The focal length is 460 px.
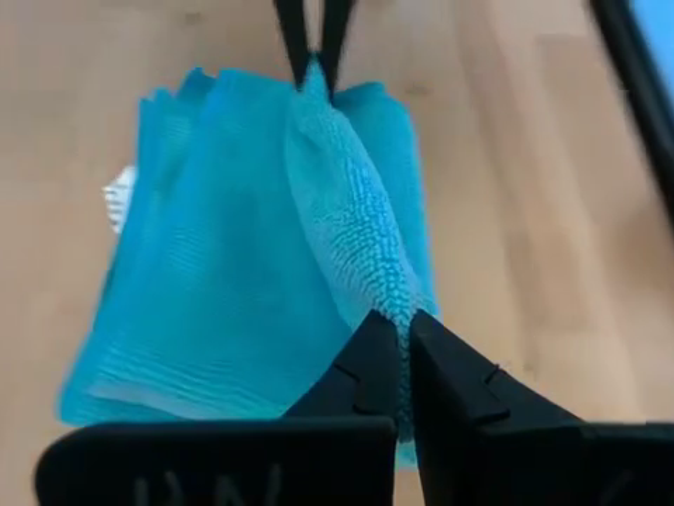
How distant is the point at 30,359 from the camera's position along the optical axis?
158 millimetres

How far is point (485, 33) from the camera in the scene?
10.08 inches

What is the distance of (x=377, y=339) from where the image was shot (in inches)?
3.38

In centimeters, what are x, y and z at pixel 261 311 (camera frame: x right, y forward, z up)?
(-2.7, 16.8, -2.1)

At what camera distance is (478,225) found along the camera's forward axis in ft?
0.66

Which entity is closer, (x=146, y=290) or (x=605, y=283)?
(x=146, y=290)

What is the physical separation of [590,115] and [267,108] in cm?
17.2

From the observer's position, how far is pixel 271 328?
0.17m

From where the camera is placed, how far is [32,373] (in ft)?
0.51

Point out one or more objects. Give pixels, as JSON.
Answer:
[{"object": "towel", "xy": [389, 288]}]

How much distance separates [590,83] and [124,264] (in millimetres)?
256

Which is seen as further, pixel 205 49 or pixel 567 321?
pixel 205 49

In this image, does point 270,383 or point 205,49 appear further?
point 205,49

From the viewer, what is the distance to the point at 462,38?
0.825 ft

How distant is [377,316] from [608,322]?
5.57 inches

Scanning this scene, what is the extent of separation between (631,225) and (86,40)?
0.27m

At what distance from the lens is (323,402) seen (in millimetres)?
63

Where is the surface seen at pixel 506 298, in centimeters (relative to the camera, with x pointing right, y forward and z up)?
(7.1, 18.8, -1.9)
